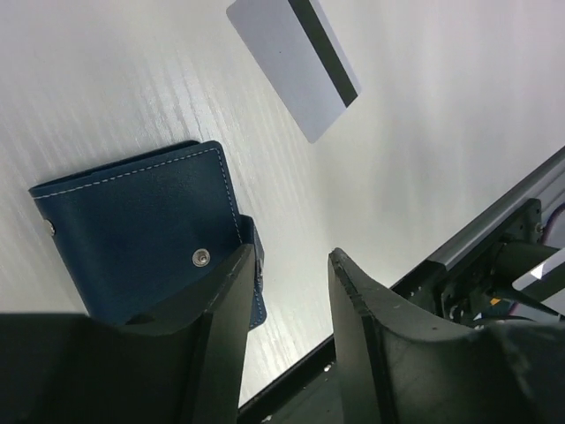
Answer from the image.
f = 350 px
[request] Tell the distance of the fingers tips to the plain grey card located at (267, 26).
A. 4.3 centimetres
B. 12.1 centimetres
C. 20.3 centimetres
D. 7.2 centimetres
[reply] B. 12.1 centimetres
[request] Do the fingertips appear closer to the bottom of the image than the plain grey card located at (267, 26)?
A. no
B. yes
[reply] B. yes
